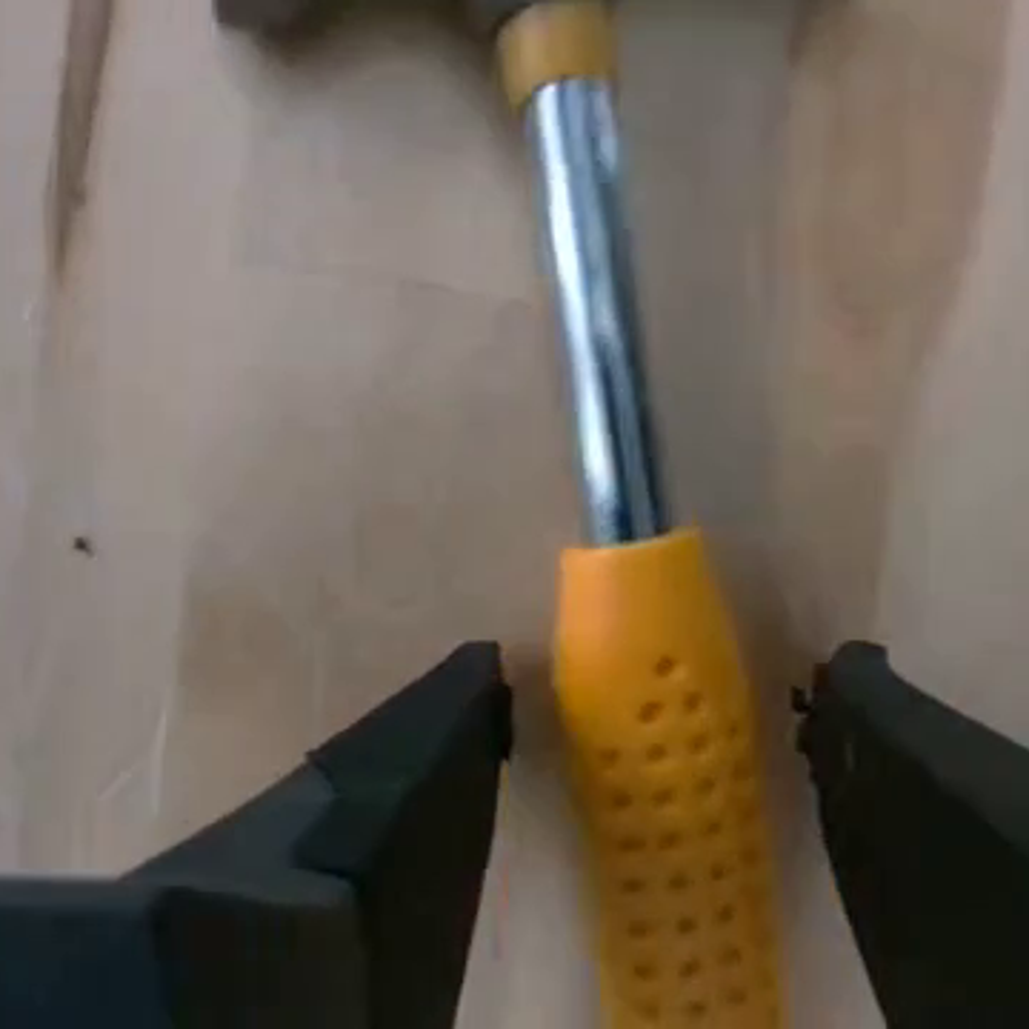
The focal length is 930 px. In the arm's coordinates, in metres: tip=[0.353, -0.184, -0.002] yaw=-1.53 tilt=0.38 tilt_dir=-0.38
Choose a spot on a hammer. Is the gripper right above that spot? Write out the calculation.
Hammer: at (638, 727)
Spot straight below the gripper: (647, 685)
Gap right in the image: about -0.004 m
Gap up in the image: about -0.003 m
Image right, in the arm's axes = (cos(yaw), sin(yaw)) = (cos(-1.53), sin(-1.53)) = (0.041, -0.999)
Image up, in the arm's axes = (-sin(yaw), cos(yaw)) = (0.999, 0.041)
Move = gap right * image right + gap up * image up = -0.004 * (0.041, -0.999) + (-0.003) * (0.999, 0.041) = (-0.003, 0.004) m
Goal = tip + move = (0.353, -0.184) + (-0.003, 0.004) = (0.350, -0.180) m
Length of the move = sqrt((-0.003)^2 + 0.004^2) = 0.005 m
Lined up (within 0.02 m)? 0.005 < 0.02, so yes
